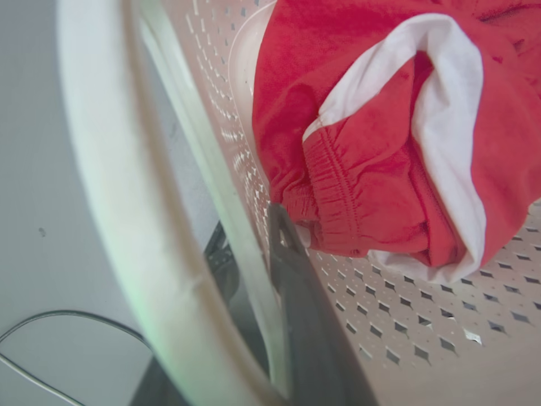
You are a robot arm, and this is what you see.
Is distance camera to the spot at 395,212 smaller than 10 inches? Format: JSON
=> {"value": true}
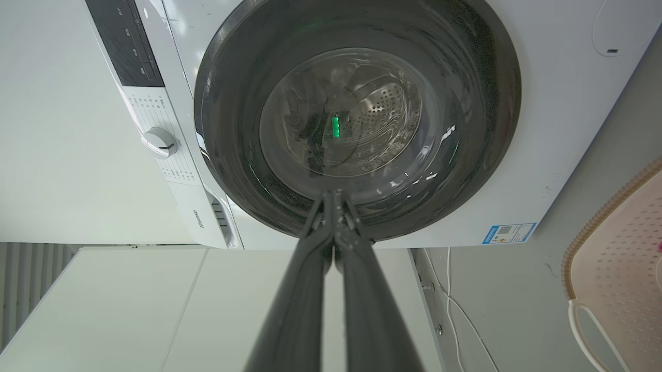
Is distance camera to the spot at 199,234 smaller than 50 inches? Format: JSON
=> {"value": true}
